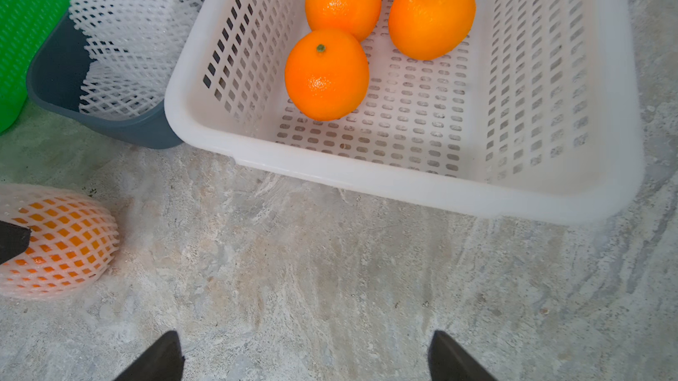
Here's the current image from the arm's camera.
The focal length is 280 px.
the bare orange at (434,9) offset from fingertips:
114 mm right, 105 mm up, 219 mm forward
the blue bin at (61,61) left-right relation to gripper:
Left
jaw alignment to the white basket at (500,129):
161 mm right, 22 mm up
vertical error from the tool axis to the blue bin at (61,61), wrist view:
64 mm up
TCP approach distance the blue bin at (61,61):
246 mm
